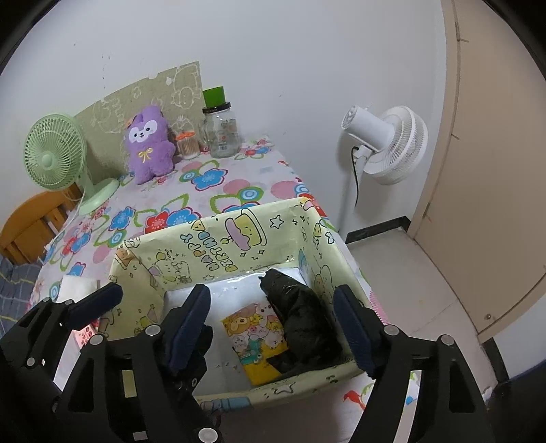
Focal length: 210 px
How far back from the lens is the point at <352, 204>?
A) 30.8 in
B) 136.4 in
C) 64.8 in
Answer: A)
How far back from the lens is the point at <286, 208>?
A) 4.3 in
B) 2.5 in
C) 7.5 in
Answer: C)
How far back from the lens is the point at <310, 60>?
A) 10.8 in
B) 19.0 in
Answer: B)
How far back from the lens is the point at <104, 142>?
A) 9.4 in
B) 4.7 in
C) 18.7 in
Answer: C)
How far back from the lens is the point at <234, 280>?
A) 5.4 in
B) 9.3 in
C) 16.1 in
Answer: B)
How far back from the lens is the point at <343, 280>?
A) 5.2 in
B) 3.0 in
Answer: A)
